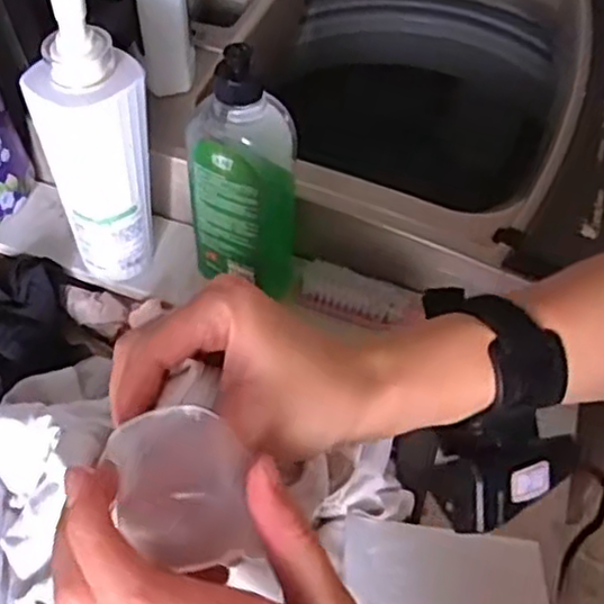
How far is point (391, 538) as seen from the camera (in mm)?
465

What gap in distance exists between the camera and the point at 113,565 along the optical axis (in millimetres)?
229

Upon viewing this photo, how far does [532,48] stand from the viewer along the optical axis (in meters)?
0.919

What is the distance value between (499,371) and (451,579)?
16.3 cm

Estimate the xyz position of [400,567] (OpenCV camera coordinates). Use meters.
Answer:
(0.050, 0.141, 0.455)

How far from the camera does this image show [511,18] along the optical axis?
923mm

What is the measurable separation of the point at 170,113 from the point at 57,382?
26.1 centimetres

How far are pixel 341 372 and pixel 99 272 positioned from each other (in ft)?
1.084

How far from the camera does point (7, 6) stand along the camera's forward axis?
1.772ft

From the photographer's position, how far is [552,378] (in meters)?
0.351

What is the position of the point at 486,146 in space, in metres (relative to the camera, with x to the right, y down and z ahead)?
(0.266, -0.232, 1.142)

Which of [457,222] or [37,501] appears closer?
[37,501]

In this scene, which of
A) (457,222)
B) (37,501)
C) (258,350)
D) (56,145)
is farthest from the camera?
(457,222)

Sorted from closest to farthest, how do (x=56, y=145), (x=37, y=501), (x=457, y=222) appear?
1. (x=37, y=501)
2. (x=56, y=145)
3. (x=457, y=222)

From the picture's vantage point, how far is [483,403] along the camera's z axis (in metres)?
0.352

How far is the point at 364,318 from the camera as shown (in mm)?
576

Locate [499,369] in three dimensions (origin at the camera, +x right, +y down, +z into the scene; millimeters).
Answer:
(81, 26, 344)

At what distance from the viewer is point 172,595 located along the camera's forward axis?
0.768 feet

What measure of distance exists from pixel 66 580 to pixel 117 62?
0.331m

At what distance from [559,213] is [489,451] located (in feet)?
0.999

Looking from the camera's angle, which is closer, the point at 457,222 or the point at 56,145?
the point at 56,145

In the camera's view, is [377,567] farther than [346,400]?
Yes

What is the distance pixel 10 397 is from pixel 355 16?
0.667 meters
